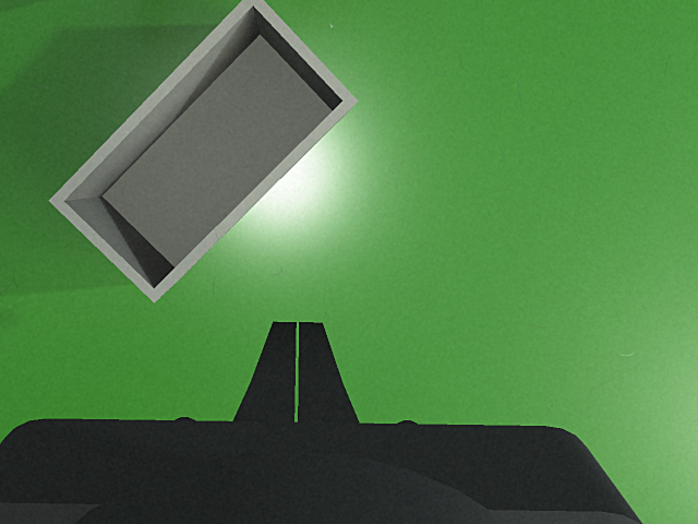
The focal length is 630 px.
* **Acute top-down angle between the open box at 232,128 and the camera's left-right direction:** 44 degrees
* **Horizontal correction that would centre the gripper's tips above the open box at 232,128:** 5.6 centimetres
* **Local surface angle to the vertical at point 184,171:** 90 degrees
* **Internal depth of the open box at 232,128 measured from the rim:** 3.8 centimetres
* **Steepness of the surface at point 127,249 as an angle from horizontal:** 90 degrees
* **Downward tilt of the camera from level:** 80 degrees
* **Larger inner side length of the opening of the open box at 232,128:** 8.0 centimetres
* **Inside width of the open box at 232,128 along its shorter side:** 3.7 centimetres
